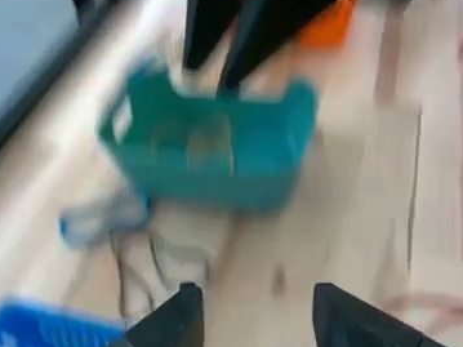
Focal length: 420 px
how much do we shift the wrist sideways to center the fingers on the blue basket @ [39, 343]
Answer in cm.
Left: 11.8 cm.
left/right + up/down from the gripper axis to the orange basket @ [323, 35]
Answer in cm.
Right: 9.1 cm; up: 9.4 cm.
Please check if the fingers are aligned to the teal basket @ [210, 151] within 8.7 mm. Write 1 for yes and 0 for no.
0
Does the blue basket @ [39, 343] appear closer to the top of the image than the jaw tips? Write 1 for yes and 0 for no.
0.
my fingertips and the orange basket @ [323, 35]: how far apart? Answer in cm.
~38.7 cm.
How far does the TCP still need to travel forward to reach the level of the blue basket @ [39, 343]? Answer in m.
~0.110 m.
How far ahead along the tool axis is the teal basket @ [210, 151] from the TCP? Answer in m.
~0.262 m.
